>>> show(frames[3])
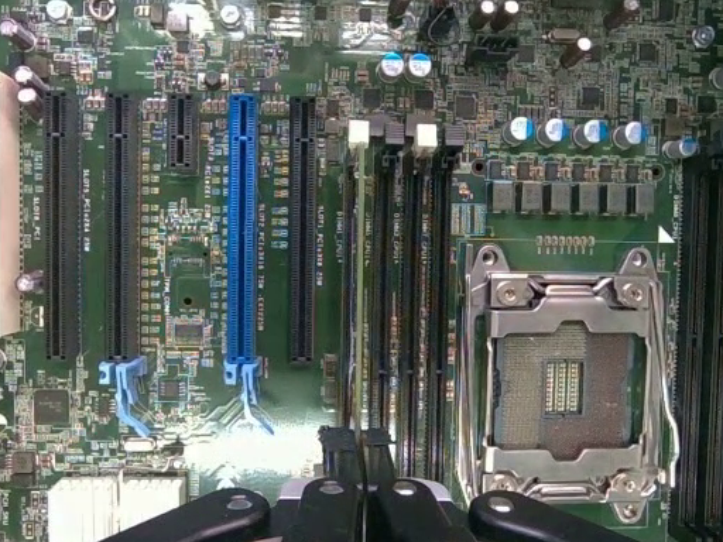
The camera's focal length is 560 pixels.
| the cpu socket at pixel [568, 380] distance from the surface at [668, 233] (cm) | 7 |
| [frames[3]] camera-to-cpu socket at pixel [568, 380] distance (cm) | 21 |
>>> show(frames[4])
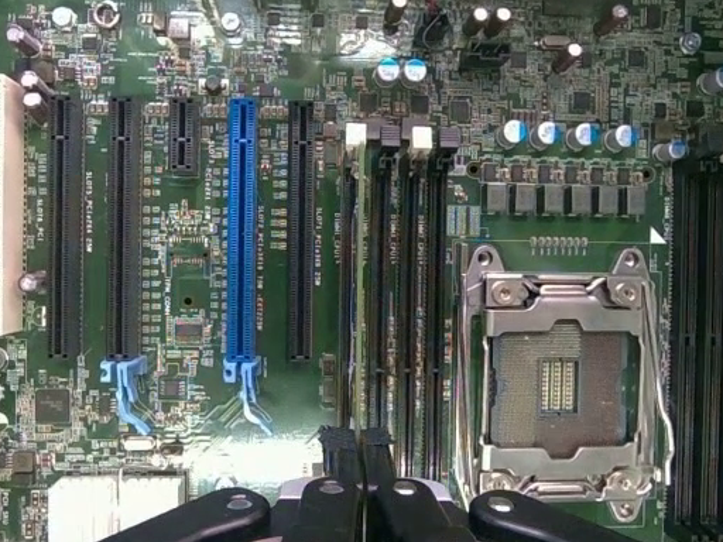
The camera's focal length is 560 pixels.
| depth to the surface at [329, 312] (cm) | 20 |
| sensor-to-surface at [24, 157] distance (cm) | 19 |
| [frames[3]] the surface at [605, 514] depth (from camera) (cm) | 21 |
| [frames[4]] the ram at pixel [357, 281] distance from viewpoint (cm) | 20 |
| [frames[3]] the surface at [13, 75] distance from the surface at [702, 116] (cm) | 25 |
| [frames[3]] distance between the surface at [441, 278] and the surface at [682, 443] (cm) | 11 |
